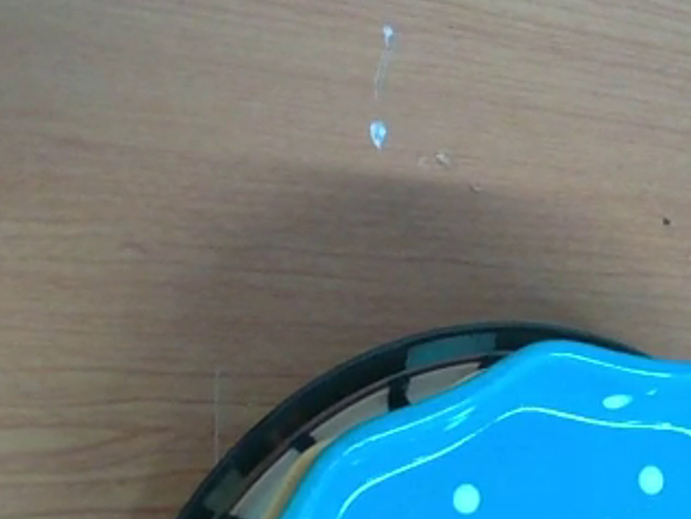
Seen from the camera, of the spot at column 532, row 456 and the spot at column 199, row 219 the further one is the spot at column 199, row 219.
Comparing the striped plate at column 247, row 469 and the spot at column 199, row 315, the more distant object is the spot at column 199, row 315.
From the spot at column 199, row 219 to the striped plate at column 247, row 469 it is 7.6 cm.
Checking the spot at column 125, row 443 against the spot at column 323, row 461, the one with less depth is the spot at column 323, row 461.
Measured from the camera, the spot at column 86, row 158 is 23.8 cm away.
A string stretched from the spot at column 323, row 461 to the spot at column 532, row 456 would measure 5.4 cm.
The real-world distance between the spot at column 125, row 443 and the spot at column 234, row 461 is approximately 3.7 cm.
